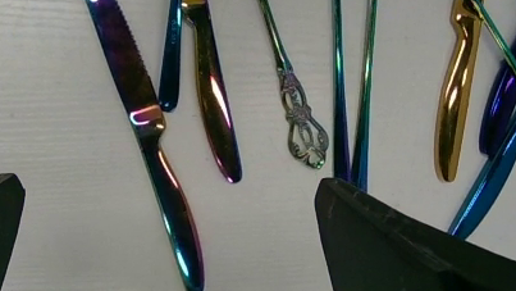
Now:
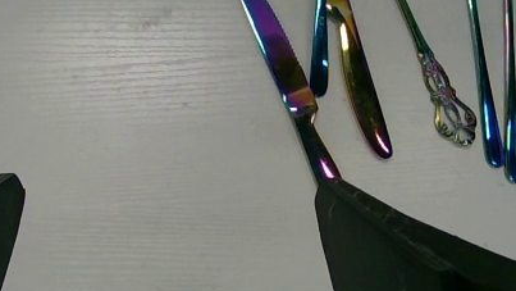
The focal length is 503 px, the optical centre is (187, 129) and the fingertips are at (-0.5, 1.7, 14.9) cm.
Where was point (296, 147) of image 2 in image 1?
[139, 170]
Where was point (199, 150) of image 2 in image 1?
[27, 171]
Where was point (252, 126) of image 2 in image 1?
[90, 143]
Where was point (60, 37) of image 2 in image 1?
out of view
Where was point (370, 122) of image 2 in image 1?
[222, 142]
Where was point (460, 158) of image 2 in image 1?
[309, 181]
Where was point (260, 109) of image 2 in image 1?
[100, 124]
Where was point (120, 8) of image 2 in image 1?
out of view
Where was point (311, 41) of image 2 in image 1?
[163, 47]
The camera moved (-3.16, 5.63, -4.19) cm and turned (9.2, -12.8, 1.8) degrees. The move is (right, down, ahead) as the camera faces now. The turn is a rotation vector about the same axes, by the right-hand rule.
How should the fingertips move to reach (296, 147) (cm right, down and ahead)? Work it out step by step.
Match in image 1: (139, 170)
Lens distortion: small
With the camera's turn undone = (139, 170) rotated by (-9.2, 12.8, -1.8) degrees = (255, 254)
Parallax in y = 254 - 147 = 107 px
Pixels from centre = 254 - 129 = 125 px
Depth = (focal length * move down - pixels from centre * move ahead) / parallax = (503 * 5.63 - 125 * (-4.19)) / 107 = (2831.89 - (-523.75)) / 107 = 3355.64 / 107 = 31.4 cm
Right of the camera = (x - centre x) * depth / focal length = (296 - 187) * 31.4 / 503 = 6.8 cm
Down from the camera = (y - centre y) * depth / focal length = (147 - 129) * 31.4 / 503 = 1.1 cm
Offset = (right, down, depth) - fingertips = (6.8, 1.1, 31.4) - (-0.5, 1.7, 14.9) = (7.3, -0.6, 16.5) cm
Between the fingers? no
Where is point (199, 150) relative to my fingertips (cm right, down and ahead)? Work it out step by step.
Match in image 1: (27, 171)
Lens distortion: small
With the camera's turn undone = (27, 171) rotated by (-9.2, 12.8, -1.8) degrees = (145, 254)
Parallax in y = 254 - 150 = 104 px
Pixels from centre = 254 - 129 = 125 px
Depth = (focal length * move down - pixels from centre * move ahead) / parallax = (503 * 5.63 - 125 * (-4.19)) / 104 = (2831.89 - (-523.75)) / 104 = 3355.64 / 104 = 32.3 cm
Right of the camera = (x - centre x) * depth / focal length = (199 - 187) * 32.3 / 503 = 0.8 cm
Down from the camera = (y - centre y) * depth / focal length = (150 - 129) * 32.3 / 503 = 1.3 cm
Offset = (right, down, depth) - fingertips = (0.8, 1.3, 32.3) - (-0.5, 1.7, 14.9) = (1.3, -0.4, 17.4) cm
Between the fingers? no
